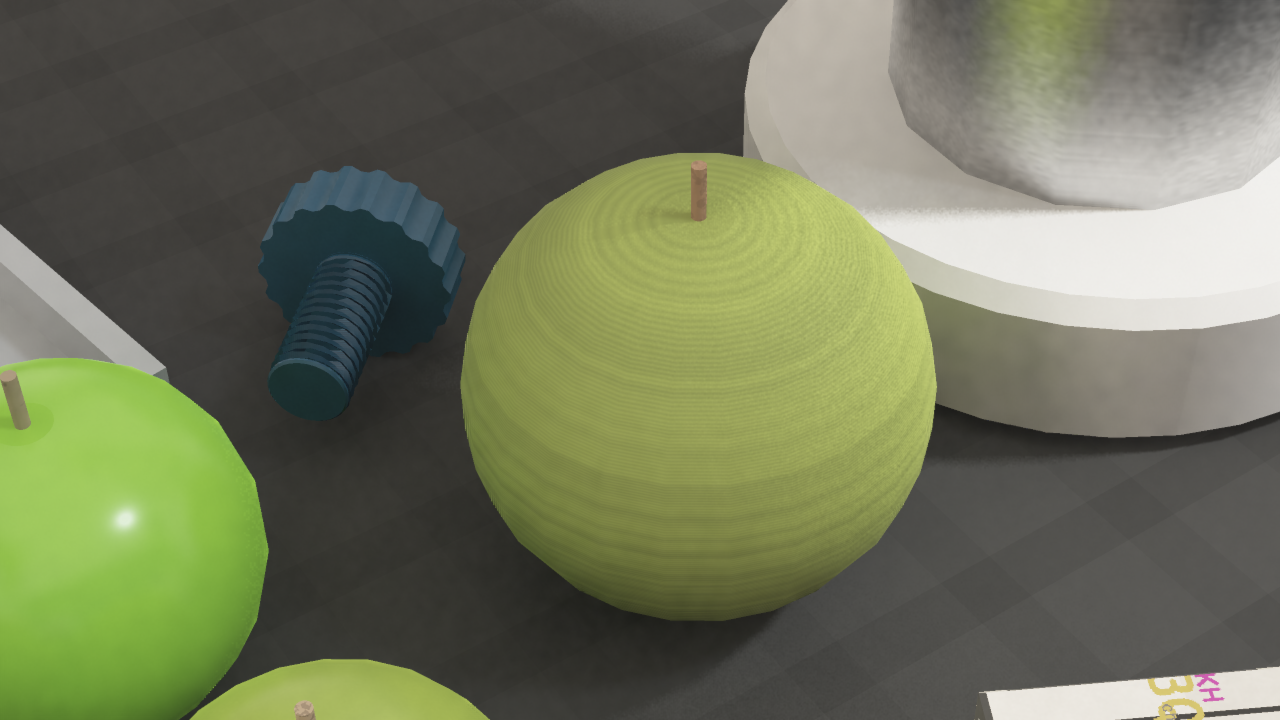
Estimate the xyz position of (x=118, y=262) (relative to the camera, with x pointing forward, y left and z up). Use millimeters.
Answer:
(442, 110, 20)

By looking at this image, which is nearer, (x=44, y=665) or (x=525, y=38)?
(x=44, y=665)

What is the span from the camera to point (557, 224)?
34.1cm

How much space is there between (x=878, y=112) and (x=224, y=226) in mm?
142

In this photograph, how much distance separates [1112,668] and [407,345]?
14.9 centimetres

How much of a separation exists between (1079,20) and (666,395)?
109mm

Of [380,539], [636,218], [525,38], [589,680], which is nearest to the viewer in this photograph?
[636,218]

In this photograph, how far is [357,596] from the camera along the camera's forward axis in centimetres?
37.4

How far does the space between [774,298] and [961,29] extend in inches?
3.51

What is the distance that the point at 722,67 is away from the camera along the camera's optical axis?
1.608 feet

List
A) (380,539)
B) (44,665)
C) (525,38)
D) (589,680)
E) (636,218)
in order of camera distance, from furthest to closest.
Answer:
(525,38) → (380,539) → (589,680) → (636,218) → (44,665)

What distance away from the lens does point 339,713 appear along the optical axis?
28.6cm

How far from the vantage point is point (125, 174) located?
18.26 inches

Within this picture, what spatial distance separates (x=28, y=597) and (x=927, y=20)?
194mm

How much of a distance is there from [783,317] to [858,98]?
11.1 cm

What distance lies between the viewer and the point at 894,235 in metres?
0.390

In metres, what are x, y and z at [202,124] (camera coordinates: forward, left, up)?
(0.477, 0.099, 0.053)

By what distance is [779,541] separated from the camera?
0.329 metres

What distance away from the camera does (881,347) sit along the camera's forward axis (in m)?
0.331

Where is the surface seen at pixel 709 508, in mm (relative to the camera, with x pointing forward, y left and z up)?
(323, -11, -23)

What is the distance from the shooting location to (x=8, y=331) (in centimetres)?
42.2

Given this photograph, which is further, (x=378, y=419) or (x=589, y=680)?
(x=378, y=419)

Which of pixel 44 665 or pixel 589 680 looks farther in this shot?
pixel 589 680
